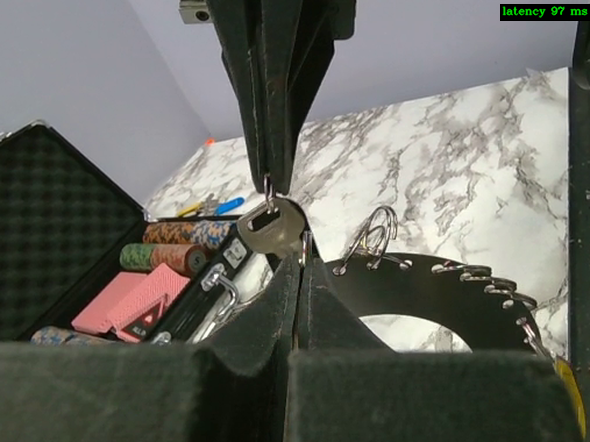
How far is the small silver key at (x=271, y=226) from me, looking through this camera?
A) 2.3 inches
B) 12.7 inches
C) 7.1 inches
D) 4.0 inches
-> C) 7.1 inches
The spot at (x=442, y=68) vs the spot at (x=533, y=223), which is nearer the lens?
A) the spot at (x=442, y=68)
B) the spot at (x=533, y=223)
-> B) the spot at (x=533, y=223)
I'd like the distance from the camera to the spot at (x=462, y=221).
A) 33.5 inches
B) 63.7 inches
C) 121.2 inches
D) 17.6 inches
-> D) 17.6 inches
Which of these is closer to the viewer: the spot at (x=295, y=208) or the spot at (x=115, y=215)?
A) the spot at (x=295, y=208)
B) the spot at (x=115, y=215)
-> A) the spot at (x=295, y=208)
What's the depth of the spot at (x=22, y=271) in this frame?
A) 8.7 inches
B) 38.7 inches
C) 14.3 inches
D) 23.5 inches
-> D) 23.5 inches
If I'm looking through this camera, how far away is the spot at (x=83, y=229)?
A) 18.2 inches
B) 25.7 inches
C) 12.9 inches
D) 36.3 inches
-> B) 25.7 inches
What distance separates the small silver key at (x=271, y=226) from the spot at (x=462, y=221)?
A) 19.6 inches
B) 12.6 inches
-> B) 12.6 inches
